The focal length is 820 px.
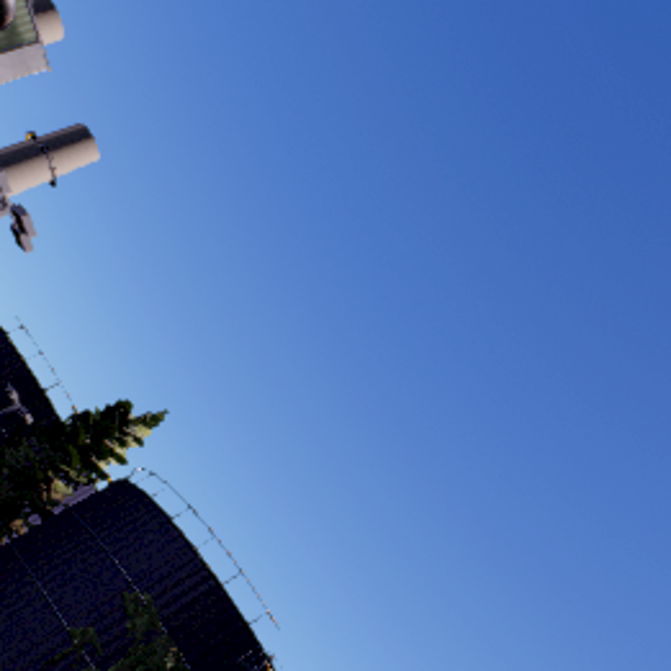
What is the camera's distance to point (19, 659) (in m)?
32.1

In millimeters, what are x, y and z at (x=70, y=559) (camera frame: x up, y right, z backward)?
(-10175, -11757, -35786)

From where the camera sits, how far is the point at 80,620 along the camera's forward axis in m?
33.3

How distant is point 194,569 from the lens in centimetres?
3523

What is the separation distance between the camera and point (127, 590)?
3437 centimetres

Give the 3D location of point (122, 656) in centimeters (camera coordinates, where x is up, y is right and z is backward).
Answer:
(-1345, -882, -3267)

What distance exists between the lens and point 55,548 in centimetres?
3657

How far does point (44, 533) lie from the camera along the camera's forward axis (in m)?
38.2

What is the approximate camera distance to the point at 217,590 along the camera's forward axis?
34866mm

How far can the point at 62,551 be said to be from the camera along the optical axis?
3627 centimetres

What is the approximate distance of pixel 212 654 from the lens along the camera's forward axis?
3363cm

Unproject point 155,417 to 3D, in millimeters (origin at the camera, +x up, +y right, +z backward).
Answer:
(-5018, -10127, -46313)
